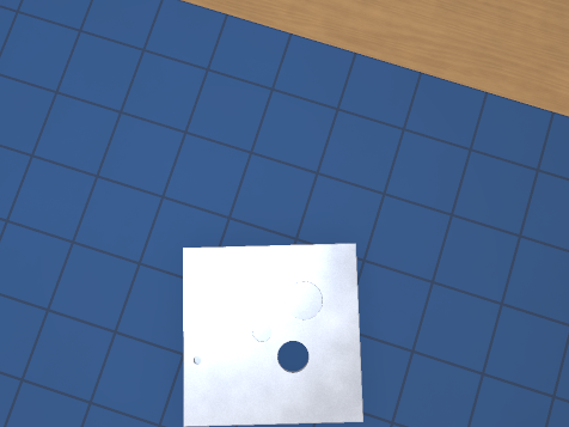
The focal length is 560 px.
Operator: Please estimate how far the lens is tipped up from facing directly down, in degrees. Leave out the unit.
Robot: 10
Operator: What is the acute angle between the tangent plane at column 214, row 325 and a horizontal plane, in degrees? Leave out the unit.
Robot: 0
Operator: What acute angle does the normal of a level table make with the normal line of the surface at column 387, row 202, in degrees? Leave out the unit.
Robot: 0
